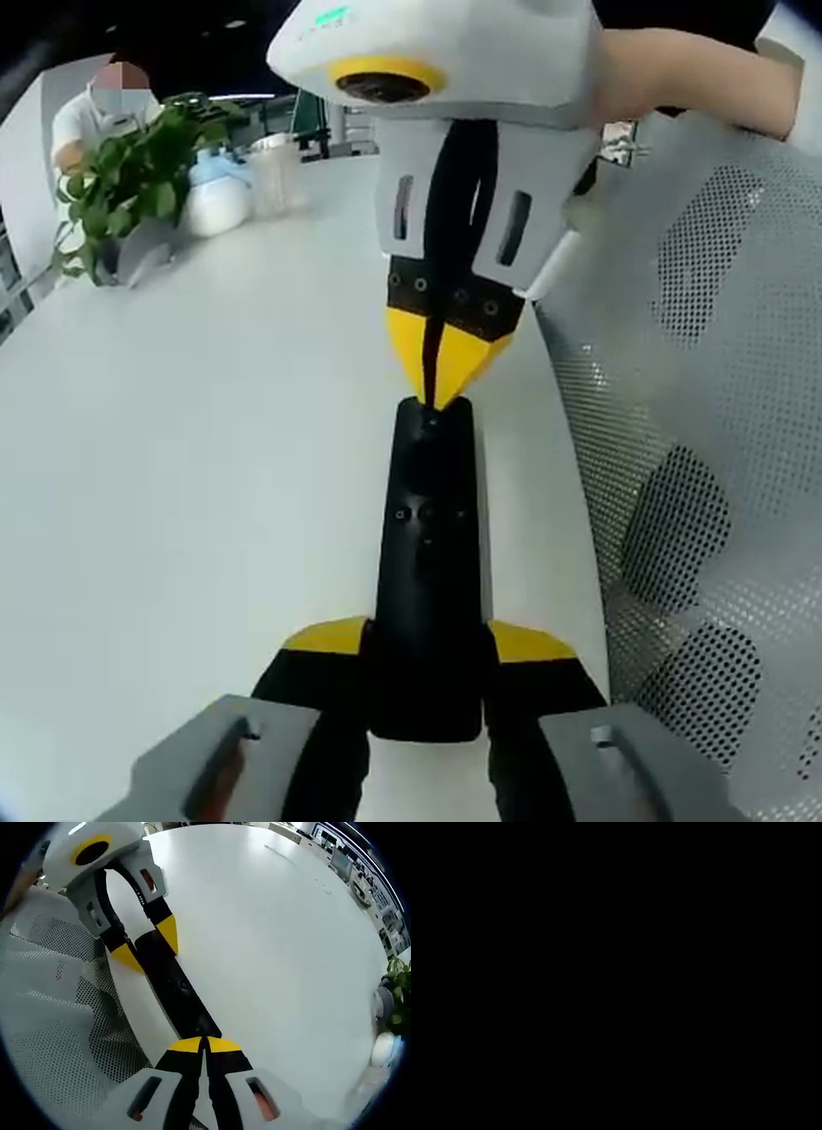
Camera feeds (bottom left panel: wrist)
sensor-to-table at (276, 950) distance: 16.4cm
farther from camera (point (288, 890) vs the remote at (174, 985)): point (288, 890)
d(point (236, 901), point (280, 931)): 8.3cm
Distance (point (303, 923), the remote at (174, 985)): 23.6cm
point (303, 923) z distance from camera: 17.9cm
